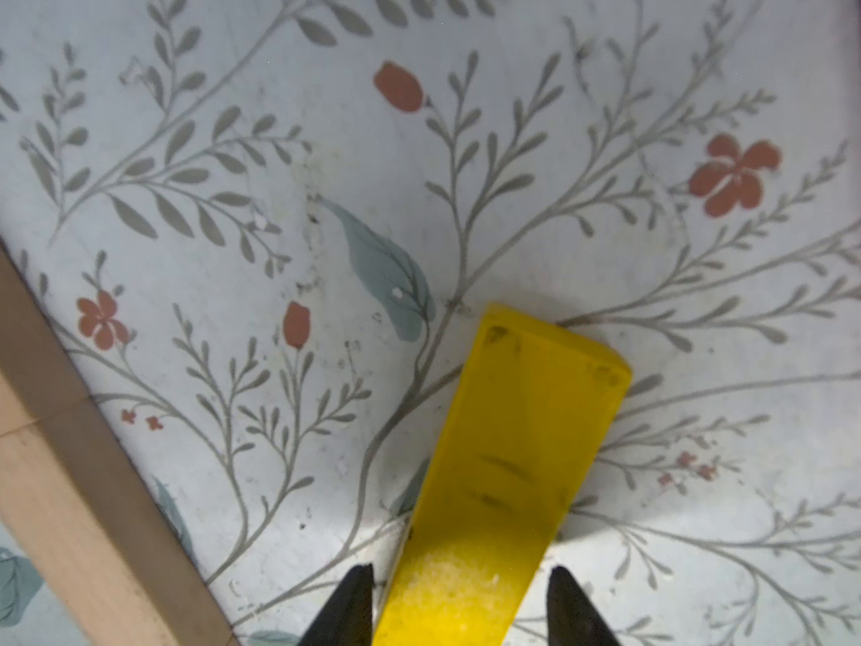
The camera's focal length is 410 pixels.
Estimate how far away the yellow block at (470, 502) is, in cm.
8.8
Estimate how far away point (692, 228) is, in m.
0.080
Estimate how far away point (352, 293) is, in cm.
9.0
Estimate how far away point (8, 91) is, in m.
0.084
